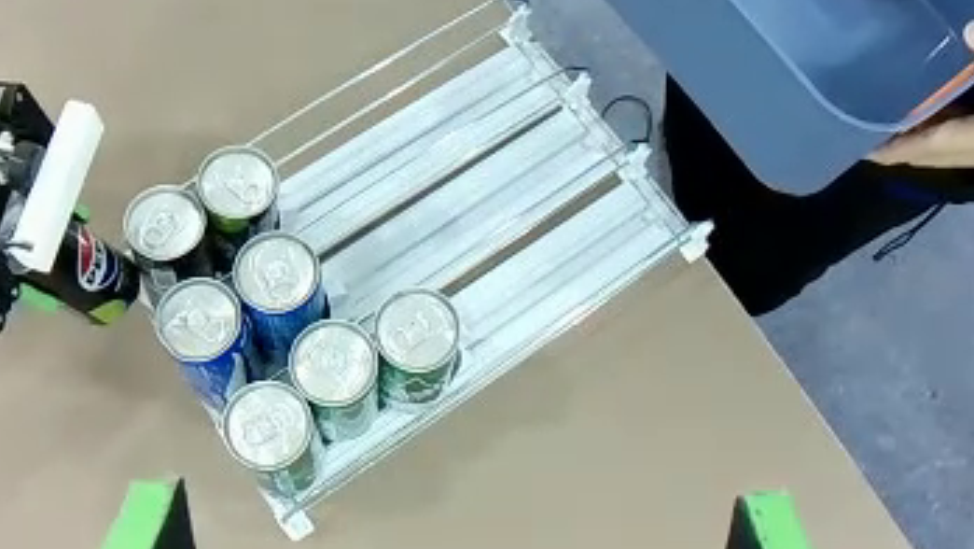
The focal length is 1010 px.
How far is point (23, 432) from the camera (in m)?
0.685
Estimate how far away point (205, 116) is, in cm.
78.3
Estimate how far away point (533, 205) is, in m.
0.761
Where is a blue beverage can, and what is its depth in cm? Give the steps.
Location: (202, 329)
Opposite edges: (178, 362), (244, 319)
Size in the image = sqrt((244 - 178)^2 + (362 - 319)^2) = 79 px
Actual size ≈ 4.6 cm
Distance from the camera = focal length * actual size / size in the image = 1010 * 4.6 / 79 = 58.8 cm
